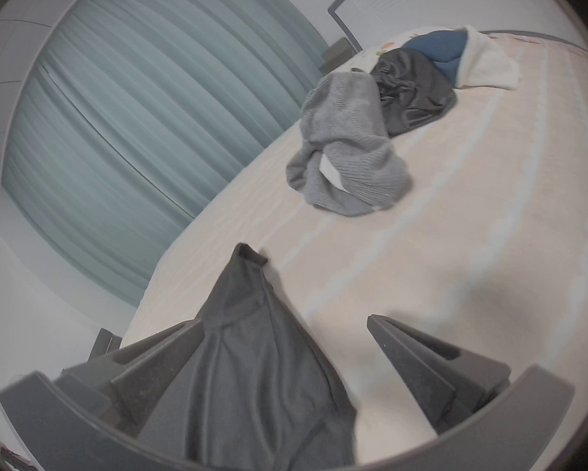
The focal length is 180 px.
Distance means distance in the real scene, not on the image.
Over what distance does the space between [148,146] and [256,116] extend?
822mm

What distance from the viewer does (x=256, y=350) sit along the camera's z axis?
0.15m

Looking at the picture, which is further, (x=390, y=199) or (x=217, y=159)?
(x=217, y=159)

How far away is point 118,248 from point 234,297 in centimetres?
192.2

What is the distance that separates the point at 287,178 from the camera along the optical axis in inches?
12.23

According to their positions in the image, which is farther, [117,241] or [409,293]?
[117,241]

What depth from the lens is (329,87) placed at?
0.619 feet

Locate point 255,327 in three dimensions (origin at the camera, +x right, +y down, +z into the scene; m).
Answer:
(-0.039, 0.097, 0.175)

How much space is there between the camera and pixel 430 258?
4.49 inches

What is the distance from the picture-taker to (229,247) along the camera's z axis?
35.8 centimetres

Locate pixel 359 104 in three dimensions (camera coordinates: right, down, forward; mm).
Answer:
(77, -149, 172)

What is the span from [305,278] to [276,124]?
1274 mm

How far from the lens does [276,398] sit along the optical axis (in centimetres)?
11.0

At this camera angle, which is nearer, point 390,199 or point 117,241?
point 390,199

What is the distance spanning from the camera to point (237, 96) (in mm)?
978

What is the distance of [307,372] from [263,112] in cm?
137.0

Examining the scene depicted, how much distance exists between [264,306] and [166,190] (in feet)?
4.67

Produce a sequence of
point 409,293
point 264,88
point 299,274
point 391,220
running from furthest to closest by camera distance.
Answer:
point 264,88
point 299,274
point 391,220
point 409,293

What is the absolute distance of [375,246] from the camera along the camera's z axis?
0.15m

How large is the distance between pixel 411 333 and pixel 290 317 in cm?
10.9

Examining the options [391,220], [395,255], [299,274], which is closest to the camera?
[395,255]

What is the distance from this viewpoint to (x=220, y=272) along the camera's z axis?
0.31 metres

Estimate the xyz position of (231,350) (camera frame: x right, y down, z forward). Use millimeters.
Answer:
(-66, 125, 170)
